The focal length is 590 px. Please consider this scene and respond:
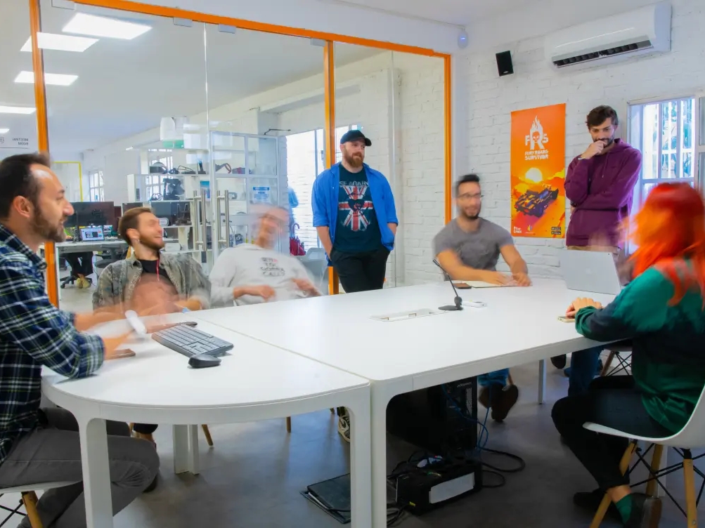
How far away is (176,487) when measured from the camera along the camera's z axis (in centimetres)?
250

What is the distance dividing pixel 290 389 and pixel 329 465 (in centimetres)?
145

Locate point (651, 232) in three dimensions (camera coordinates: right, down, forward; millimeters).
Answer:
(917, -96, 1856)

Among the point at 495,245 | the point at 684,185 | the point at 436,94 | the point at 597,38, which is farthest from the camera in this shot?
the point at 436,94

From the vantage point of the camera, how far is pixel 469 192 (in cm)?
346

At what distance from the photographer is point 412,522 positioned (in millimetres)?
2200

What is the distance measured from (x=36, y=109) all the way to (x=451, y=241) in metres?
2.68

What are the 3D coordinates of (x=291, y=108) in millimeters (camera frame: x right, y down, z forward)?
(-639, -1620, 6176)

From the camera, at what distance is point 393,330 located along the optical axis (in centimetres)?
211

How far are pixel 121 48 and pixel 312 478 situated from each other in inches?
132

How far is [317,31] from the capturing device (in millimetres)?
4623

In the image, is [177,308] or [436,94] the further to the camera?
[436,94]

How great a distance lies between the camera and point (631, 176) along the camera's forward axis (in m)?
3.83

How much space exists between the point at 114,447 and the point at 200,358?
0.35 m

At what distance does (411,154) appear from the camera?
5956 mm

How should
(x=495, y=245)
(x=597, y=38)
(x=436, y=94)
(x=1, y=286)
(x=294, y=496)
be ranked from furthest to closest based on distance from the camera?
(x=436, y=94), (x=597, y=38), (x=495, y=245), (x=294, y=496), (x=1, y=286)

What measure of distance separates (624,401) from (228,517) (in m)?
1.48

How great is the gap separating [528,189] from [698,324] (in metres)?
3.38

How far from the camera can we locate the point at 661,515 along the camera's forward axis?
2.08 meters

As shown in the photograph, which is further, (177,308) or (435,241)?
(435,241)

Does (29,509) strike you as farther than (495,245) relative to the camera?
No

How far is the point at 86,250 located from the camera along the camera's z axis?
454cm

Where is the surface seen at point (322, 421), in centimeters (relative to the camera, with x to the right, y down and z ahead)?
(-17, 88, 332)
